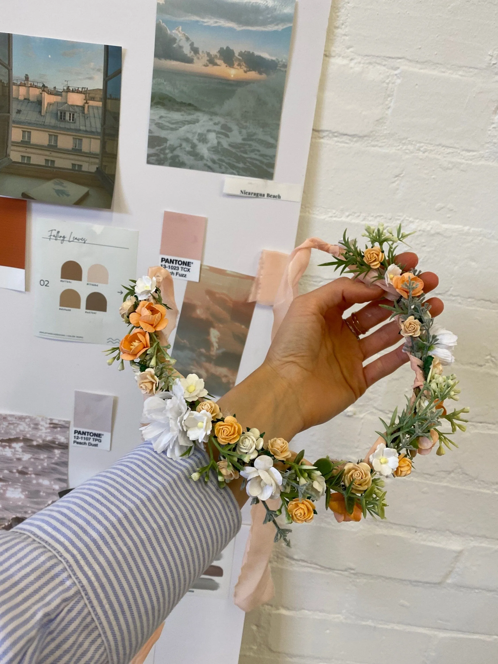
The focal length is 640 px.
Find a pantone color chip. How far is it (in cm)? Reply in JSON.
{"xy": [182, 245], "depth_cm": 59.5}
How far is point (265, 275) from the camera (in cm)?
59.7
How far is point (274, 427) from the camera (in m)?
0.535
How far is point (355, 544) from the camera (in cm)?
68.9
